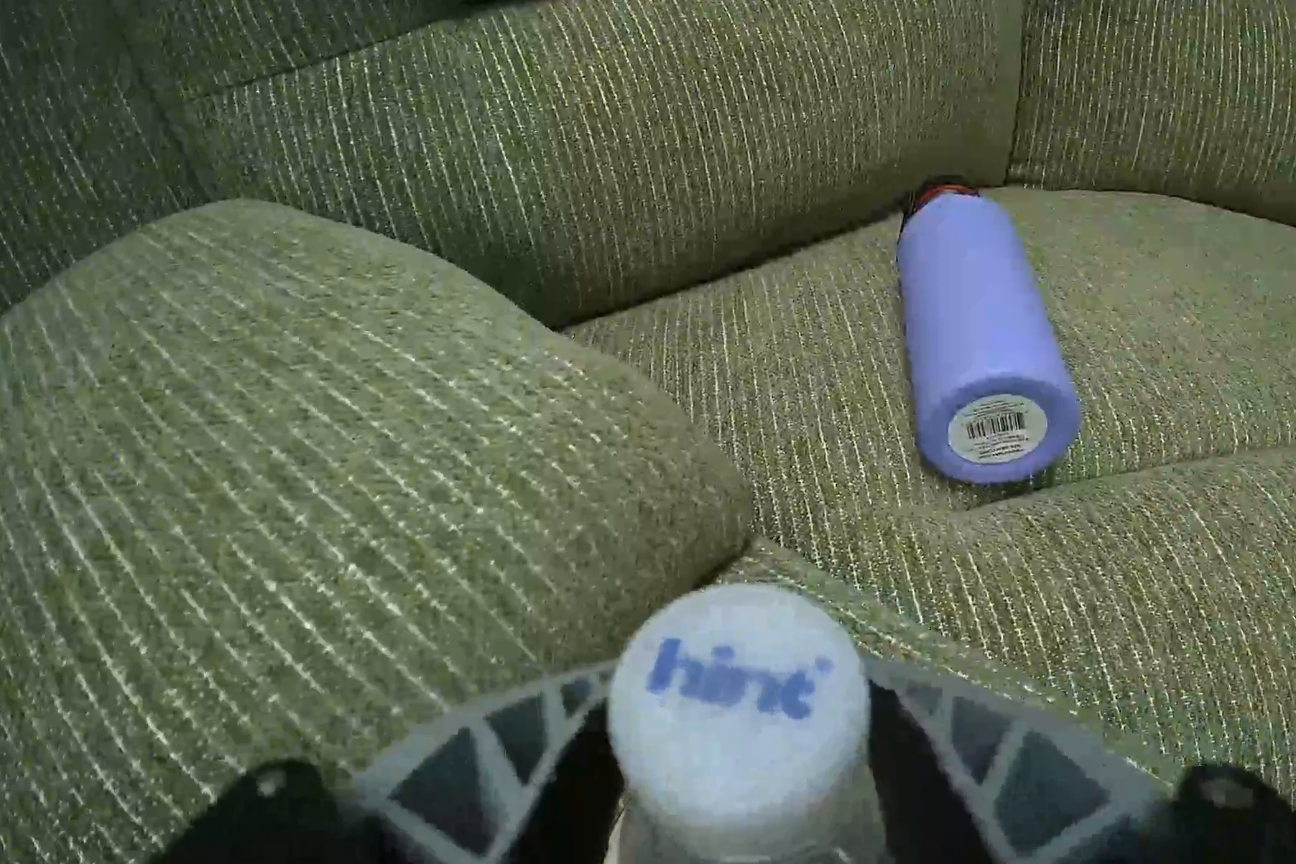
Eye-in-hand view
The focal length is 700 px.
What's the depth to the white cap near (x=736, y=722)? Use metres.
Approximately 0.094 m

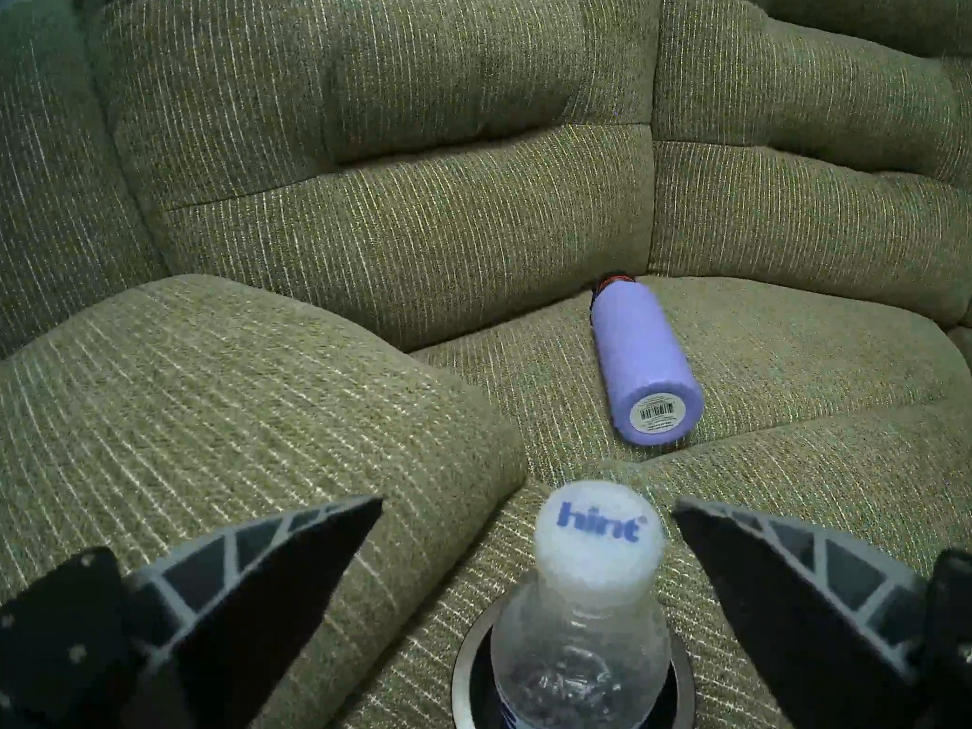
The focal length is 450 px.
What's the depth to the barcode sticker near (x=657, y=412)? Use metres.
Approximately 0.361 m

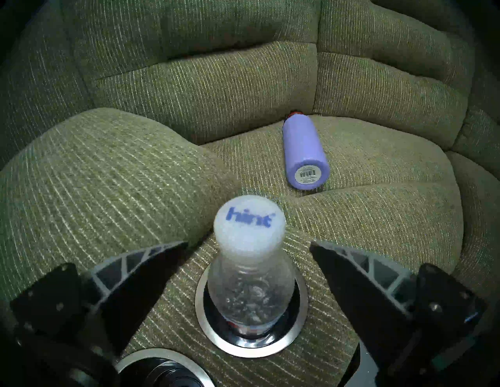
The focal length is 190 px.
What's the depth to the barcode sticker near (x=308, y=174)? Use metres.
Approximately 0.321 m

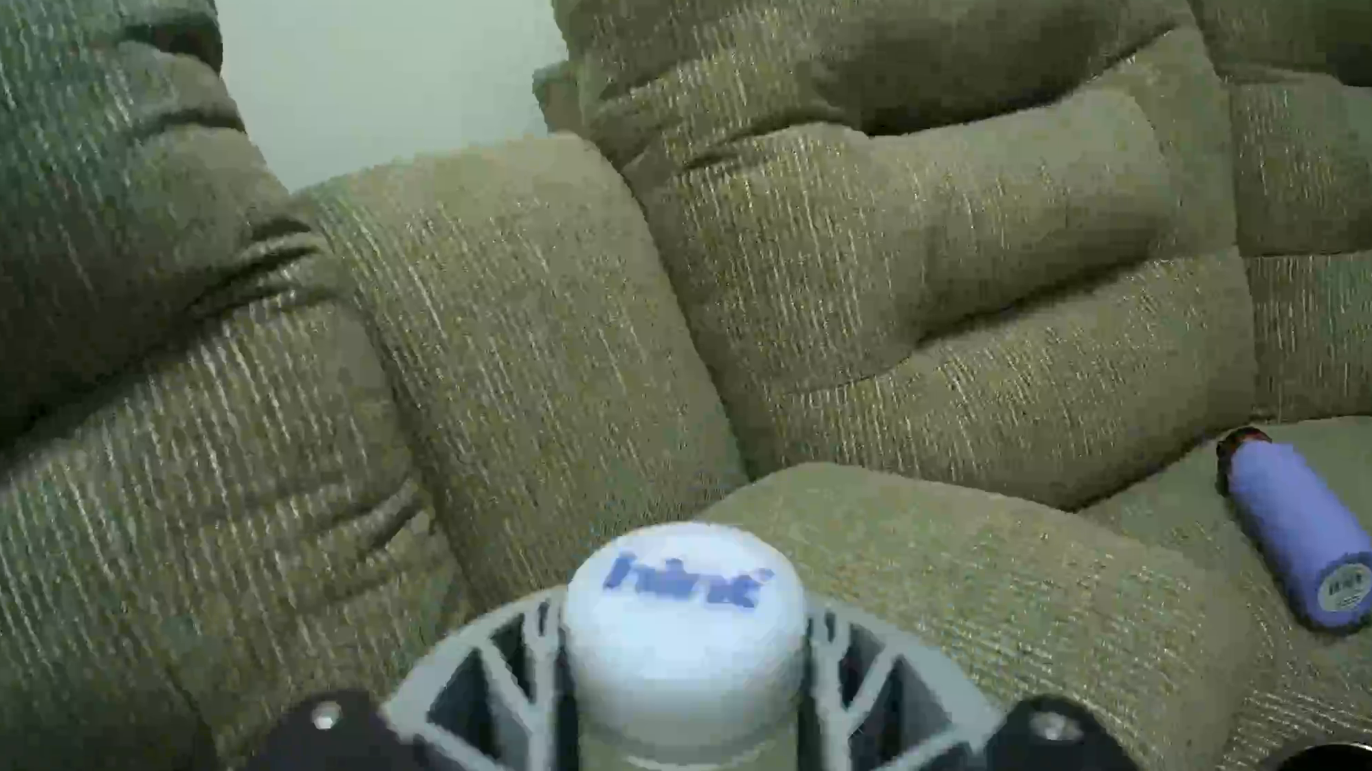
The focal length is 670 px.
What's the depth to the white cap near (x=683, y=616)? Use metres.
Approximately 0.100 m

